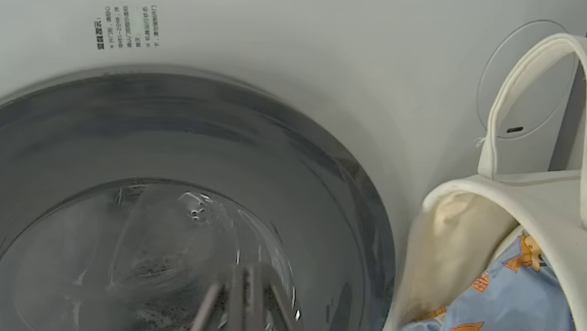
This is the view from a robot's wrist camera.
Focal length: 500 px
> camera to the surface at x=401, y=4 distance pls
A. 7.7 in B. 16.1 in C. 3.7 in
B
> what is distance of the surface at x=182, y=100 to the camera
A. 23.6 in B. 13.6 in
B
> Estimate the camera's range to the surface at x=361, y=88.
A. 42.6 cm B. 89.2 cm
A
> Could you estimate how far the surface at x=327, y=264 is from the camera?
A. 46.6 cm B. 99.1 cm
A
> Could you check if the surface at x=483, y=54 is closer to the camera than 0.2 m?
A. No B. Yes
A
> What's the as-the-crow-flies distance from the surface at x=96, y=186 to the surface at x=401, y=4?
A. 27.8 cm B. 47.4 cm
A
